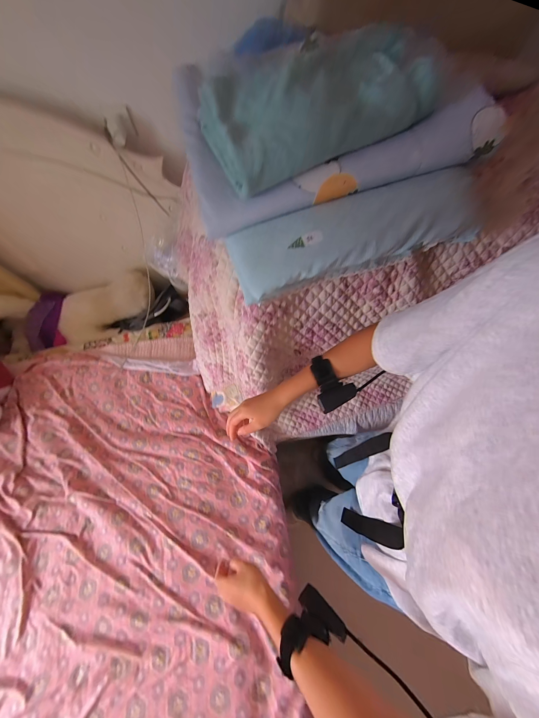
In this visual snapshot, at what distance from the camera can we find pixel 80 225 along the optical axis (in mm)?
957

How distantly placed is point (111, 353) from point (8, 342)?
732 mm

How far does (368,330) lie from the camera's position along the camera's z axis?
15.89 inches

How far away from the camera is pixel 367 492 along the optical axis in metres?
0.431

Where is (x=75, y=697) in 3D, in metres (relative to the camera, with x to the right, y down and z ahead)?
(-0.479, 0.838, 0.582)

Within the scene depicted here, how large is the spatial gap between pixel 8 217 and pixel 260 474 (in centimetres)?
130.5

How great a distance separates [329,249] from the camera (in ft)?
1.209

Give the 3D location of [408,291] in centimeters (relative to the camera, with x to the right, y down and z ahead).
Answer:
(31.0, -15.2, 52.6)

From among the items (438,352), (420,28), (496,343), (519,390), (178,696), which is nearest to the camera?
(519,390)

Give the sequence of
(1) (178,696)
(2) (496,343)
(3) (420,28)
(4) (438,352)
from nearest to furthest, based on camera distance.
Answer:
(2) (496,343), (4) (438,352), (3) (420,28), (1) (178,696)

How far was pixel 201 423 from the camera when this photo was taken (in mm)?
849

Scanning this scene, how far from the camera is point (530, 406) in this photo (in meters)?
0.164

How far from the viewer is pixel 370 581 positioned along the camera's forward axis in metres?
0.484

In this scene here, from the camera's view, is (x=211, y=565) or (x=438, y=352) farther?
(x=211, y=565)

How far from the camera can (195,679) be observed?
59.2 centimetres

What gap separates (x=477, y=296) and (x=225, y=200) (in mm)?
368

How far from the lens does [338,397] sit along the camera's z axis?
0.418 m

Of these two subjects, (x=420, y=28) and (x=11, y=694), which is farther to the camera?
(x=11, y=694)

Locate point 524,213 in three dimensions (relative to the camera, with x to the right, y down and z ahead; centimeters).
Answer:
(52.9, -30.2, 49.0)

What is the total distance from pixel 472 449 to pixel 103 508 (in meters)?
0.974

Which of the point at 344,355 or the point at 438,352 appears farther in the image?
the point at 344,355

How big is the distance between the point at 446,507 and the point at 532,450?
0.083m

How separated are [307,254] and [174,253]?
2.382ft
